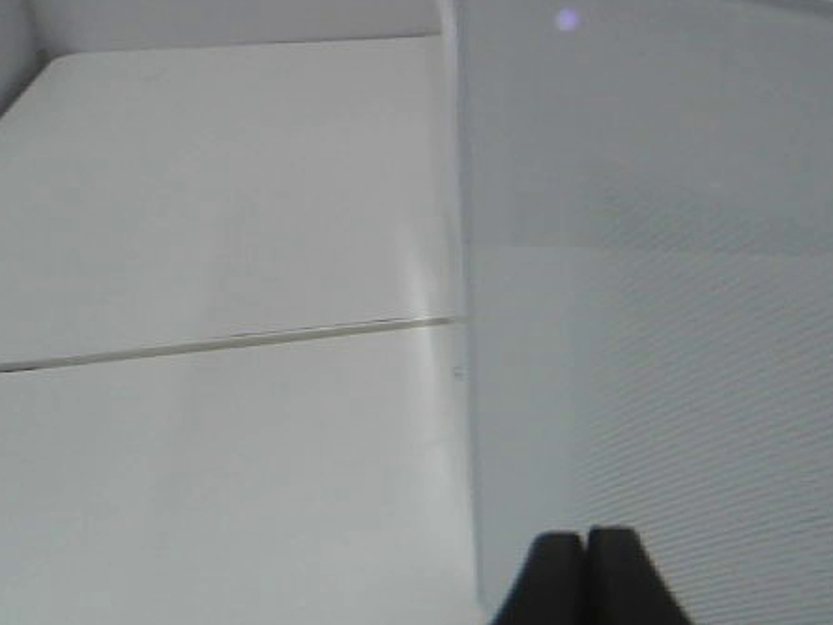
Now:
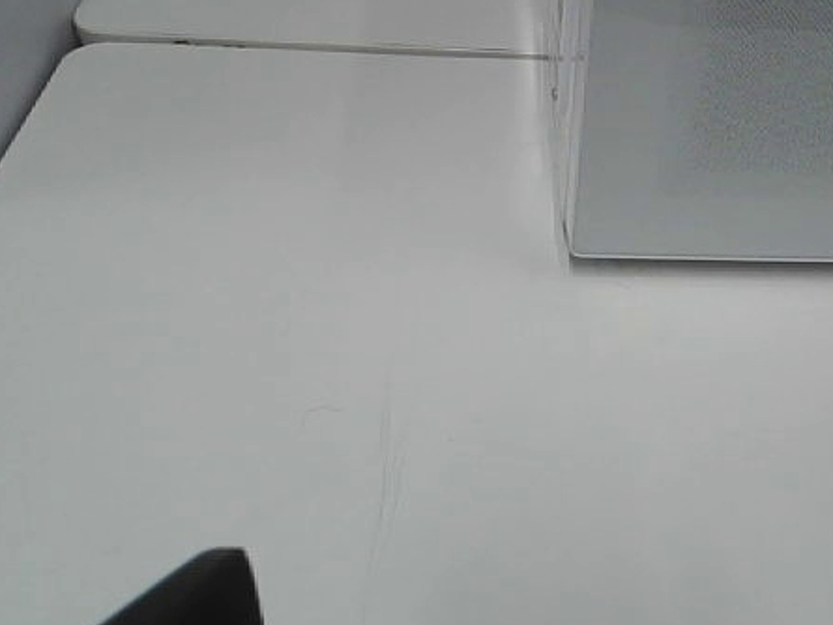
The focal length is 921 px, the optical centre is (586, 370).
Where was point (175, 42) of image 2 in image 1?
out of view
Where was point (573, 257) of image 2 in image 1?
hidden
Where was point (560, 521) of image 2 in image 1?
out of view
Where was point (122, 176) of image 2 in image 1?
out of view
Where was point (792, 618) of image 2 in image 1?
out of view
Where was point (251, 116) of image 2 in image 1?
[32, 467]
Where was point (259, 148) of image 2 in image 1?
[37, 516]
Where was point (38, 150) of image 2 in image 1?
out of view
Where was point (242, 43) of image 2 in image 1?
[34, 361]
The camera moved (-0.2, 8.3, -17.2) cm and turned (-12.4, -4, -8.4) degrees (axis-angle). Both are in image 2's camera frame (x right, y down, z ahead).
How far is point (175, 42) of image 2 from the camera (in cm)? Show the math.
Match in image 1: out of view, so can't triangulate
Estimated depth ≈ 68.1 cm
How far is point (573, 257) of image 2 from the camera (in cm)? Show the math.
Match in image 1: hidden, so can't triangulate
Estimated depth ≈ 54.9 cm
